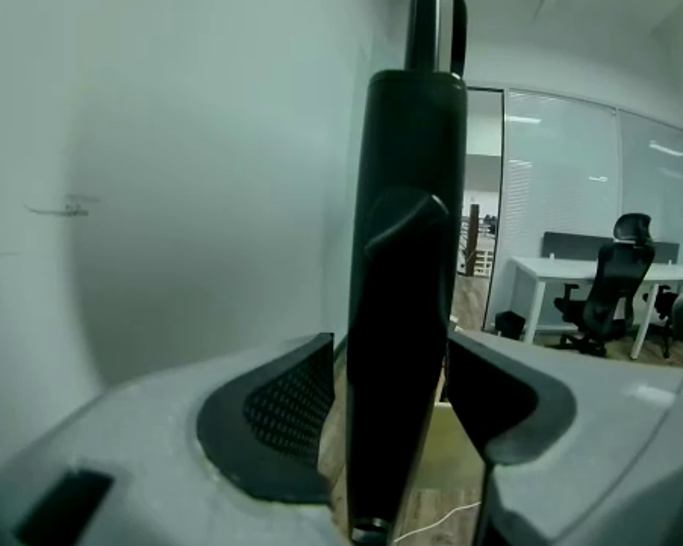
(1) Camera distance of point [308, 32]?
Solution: approximately 0.646 meters
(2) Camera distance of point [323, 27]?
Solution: approximately 0.703 meters
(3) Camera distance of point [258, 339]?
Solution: approximately 0.874 meters
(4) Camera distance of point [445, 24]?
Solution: approximately 0.125 meters
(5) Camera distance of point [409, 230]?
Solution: approximately 0.076 meters
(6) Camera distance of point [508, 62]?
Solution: approximately 1.207 meters
